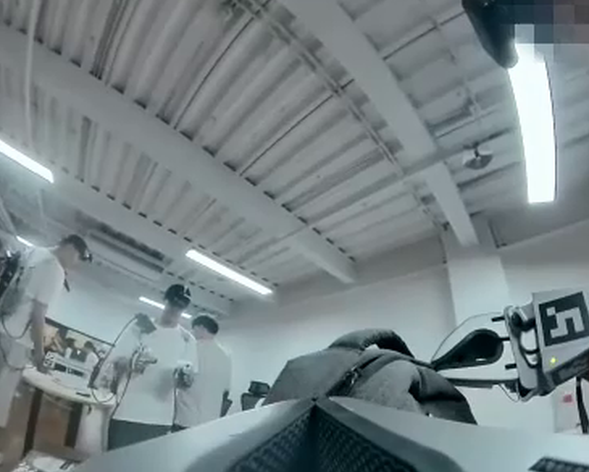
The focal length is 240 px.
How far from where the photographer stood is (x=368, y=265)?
10.578 ft

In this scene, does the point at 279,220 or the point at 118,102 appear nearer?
the point at 118,102

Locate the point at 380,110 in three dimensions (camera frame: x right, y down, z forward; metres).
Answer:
(0.501, -0.770, 1.372)

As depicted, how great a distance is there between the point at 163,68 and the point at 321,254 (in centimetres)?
241.3

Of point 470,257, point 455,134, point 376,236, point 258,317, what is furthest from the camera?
point 258,317

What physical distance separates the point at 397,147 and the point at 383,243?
1.37 meters

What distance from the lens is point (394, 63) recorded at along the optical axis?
141.8 cm

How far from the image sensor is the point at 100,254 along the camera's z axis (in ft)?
11.56

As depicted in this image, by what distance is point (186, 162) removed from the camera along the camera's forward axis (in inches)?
82.00

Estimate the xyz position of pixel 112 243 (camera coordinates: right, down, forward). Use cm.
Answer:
(-301.0, 3.7, 357.5)

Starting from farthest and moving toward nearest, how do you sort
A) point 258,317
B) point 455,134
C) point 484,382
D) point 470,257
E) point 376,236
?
1. point 258,317
2. point 376,236
3. point 470,257
4. point 455,134
5. point 484,382

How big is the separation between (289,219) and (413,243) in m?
1.59

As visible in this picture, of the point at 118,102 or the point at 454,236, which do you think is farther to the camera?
the point at 454,236

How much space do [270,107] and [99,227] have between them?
351.2cm

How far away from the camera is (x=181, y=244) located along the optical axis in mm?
3546

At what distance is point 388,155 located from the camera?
1.95 m

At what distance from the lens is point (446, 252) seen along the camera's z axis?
2.34m

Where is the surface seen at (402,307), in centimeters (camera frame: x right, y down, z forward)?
(127.8, 83.0, 261.5)

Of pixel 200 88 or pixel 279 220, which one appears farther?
pixel 279 220

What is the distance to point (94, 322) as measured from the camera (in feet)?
12.54

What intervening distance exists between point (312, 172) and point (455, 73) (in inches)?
55.86

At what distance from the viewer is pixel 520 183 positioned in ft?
5.92

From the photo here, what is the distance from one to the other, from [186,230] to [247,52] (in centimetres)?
252.6
